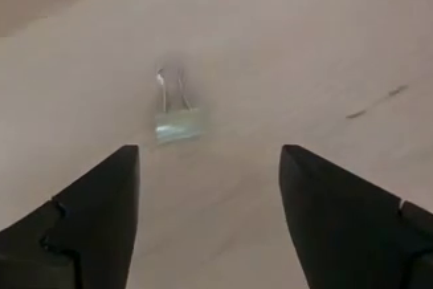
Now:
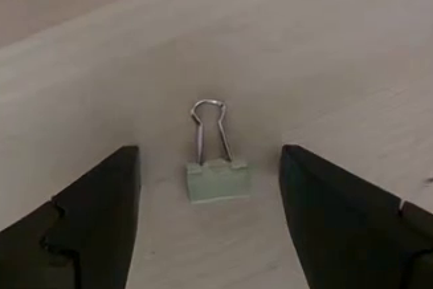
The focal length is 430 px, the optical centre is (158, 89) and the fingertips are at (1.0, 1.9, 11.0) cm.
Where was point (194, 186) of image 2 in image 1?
[161, 132]
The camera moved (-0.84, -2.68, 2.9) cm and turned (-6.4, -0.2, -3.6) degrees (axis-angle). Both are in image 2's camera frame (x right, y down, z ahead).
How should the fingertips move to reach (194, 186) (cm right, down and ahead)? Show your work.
In image 1: (161, 132)
Lens distortion: small
Without the rotation = (161, 132) rotated by (6.4, 0.2, 3.6) degrees = (161, 84)
Parallax in y = 84 - 186 = -102 px
Pixels from centre = 84 - 89 = -5 px
Depth = (focal length * move down - pixels from centre * move ahead) / parallax = (430 * (-2.68) - (-5) * 2.9) / (-102) = (-1152.4 - (-14.5)) / (-102) = -1137.9 / (-102) = 11.2 cm
Right of the camera = (x - centre x) * depth / focal length = (194 - 158) * 11.2 / 430 = 0.9 cm
Down from the camera = (y - centre y) * depth / focal length = (186 - 89) * 11.2 / 430 = 2.5 cm
Offset = (right, down, depth) - fingertips = (0.9, 2.5, 11.2) - (1.0, 1.9, 11.0) = (-0.1, 0.6, 0.2) cm
Is that point where the fingertips would close? yes
